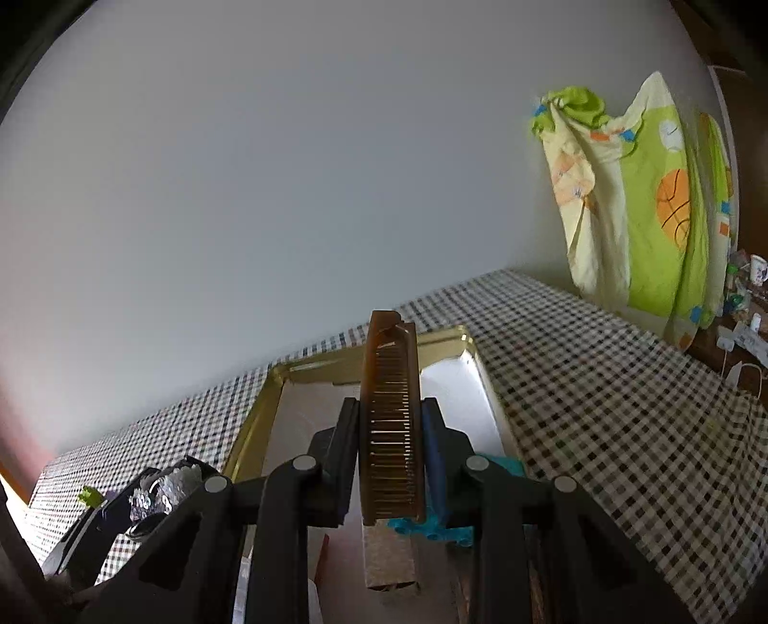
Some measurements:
Please work out how wide the comb at pixel 390,395 is. ~0.9 inches
The comb at pixel 390,395 and the gold tray at pixel 340,367: which of them is farther from the lens? the gold tray
